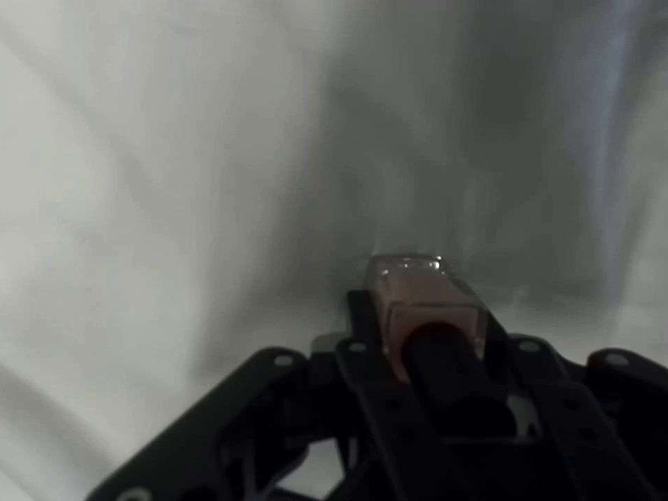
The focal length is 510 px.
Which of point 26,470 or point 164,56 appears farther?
point 26,470

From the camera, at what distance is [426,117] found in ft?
0.521

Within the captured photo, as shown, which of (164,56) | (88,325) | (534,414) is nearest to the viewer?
(534,414)

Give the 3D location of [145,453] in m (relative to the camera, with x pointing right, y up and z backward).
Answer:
(-0.033, -0.036, -0.089)

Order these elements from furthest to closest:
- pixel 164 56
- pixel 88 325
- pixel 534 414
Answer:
1. pixel 88 325
2. pixel 164 56
3. pixel 534 414

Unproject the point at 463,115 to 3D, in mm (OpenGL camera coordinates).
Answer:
(40, 42, -159)

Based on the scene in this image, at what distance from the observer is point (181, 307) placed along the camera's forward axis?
0.172m

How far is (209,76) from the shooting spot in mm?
153

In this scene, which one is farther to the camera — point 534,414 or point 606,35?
point 606,35

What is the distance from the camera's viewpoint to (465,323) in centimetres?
13.4

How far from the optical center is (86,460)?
0.185m

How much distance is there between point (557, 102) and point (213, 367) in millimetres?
142

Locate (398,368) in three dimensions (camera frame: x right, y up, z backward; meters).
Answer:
(0.016, -0.030, -0.131)

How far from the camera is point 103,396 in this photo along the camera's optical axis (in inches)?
7.06

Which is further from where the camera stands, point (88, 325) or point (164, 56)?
point (88, 325)

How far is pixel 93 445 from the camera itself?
0.184 meters

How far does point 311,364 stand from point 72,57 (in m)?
0.114

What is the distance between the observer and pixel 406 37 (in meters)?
0.152

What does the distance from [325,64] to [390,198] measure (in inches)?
1.80

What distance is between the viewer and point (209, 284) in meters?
0.170

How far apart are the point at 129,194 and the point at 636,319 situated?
6.97 inches

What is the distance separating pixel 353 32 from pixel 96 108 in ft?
0.265

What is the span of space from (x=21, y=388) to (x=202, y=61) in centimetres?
12.9
